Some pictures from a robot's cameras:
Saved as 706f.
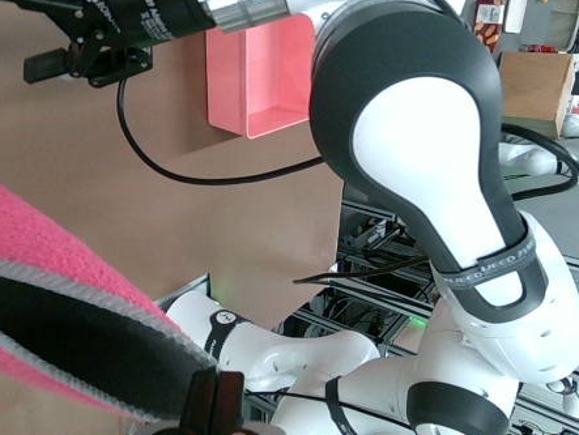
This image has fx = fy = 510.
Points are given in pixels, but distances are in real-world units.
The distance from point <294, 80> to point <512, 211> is 78.0 cm.
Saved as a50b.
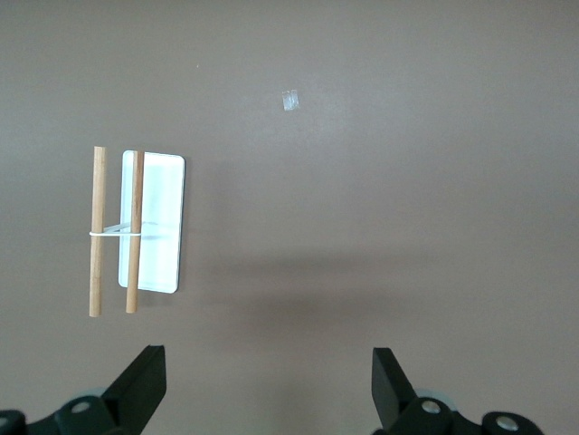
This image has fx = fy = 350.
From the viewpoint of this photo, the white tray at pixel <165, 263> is 61.0 cm away.
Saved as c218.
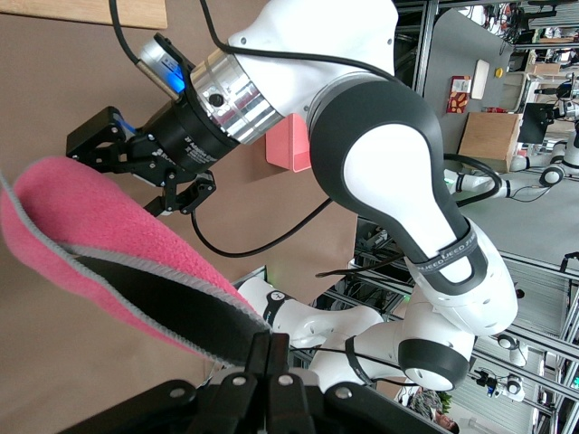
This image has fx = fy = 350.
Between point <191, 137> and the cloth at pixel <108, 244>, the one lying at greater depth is point <191, 137>.
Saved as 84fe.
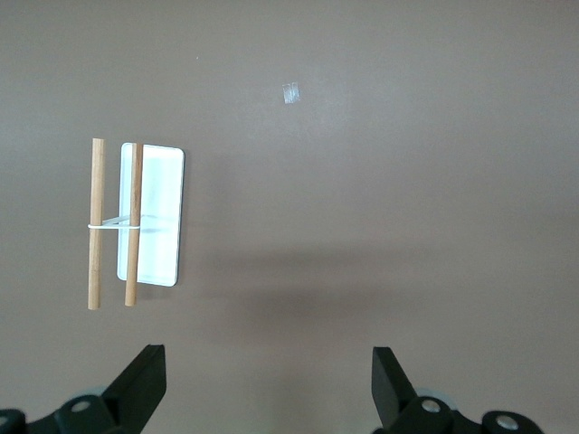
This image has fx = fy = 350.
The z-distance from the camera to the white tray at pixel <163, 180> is 59.1 cm.
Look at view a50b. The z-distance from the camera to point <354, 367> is 61.8 cm.
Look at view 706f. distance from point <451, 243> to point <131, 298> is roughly 26.6 cm
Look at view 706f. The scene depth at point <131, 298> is 15.9 cm.
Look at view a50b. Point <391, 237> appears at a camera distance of 58.4 cm.
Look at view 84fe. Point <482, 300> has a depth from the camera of 58.8 cm.
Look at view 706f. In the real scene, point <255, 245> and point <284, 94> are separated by 36.7 cm, point to point.
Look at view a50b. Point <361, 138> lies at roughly 56.7 cm from the camera.
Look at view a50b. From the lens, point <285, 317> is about 61.5 cm away.
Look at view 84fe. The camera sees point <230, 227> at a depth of 59.9 cm.
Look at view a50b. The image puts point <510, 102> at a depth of 54.4 cm.
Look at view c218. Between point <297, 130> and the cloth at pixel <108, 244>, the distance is 85.0 cm.
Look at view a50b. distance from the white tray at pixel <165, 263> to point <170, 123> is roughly 24.0 cm
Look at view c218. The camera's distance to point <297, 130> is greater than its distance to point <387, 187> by 65.7 cm.
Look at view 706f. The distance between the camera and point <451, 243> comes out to 36.8 cm.
